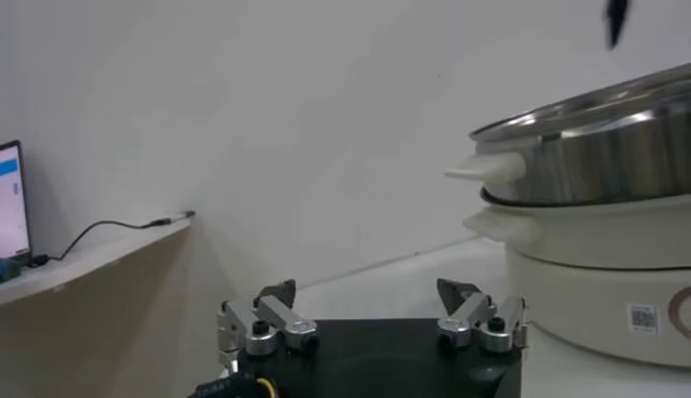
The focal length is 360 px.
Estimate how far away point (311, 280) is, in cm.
74.9
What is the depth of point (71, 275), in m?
0.44
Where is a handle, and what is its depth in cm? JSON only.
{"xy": [498, 168], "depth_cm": 31.9}
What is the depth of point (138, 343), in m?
0.80
